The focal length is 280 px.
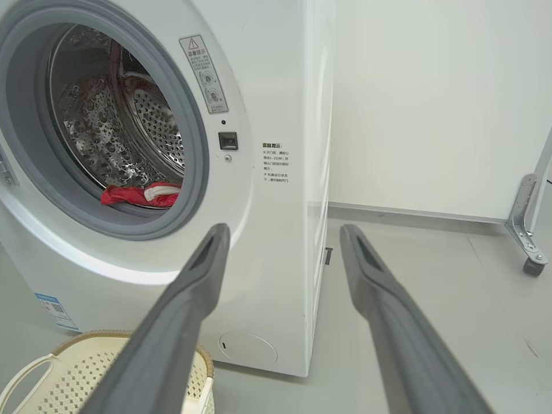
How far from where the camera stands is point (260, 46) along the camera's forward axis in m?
0.249

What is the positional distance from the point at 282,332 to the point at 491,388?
0.403 m

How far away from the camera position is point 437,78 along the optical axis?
27.13 inches

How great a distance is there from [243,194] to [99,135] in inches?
18.31

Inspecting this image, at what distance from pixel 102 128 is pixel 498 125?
0.959m

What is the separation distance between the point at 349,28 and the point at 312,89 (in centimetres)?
52.6

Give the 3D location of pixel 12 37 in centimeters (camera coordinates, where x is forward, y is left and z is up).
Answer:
(31.0, 30.7, 19.9)

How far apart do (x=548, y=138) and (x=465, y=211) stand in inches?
10.61

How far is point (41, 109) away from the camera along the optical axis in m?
0.415

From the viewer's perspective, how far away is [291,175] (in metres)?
0.304

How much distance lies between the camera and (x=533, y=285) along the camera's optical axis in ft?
2.316

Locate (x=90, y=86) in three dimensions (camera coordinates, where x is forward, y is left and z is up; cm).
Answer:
(58.9, 39.6, 25.8)

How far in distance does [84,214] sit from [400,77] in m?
0.751

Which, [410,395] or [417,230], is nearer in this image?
[410,395]

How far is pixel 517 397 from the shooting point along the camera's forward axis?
0.482 metres

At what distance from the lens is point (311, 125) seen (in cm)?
29.0

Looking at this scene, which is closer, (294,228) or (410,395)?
(410,395)

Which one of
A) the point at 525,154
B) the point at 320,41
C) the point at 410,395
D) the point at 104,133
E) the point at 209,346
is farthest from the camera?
the point at 525,154

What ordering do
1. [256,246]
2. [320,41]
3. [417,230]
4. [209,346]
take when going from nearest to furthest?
1. [320,41]
2. [256,246]
3. [209,346]
4. [417,230]

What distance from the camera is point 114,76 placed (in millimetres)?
641

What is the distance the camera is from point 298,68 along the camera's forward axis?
252 millimetres

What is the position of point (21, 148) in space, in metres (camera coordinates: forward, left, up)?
(0.392, 0.366, 0.084)

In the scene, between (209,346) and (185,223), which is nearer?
(185,223)
